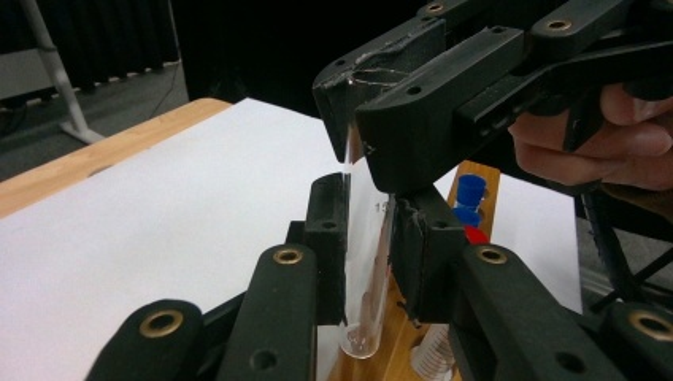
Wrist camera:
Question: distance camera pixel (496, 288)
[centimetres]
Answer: 6.3 centimetres

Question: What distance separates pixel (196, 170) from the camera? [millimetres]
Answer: 409 millimetres

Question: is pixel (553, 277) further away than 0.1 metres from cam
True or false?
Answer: true

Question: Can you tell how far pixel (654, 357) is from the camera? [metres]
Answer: 0.051 metres

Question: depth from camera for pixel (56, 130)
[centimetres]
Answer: 161.2 centimetres

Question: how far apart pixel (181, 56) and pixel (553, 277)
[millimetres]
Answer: 1455 millimetres

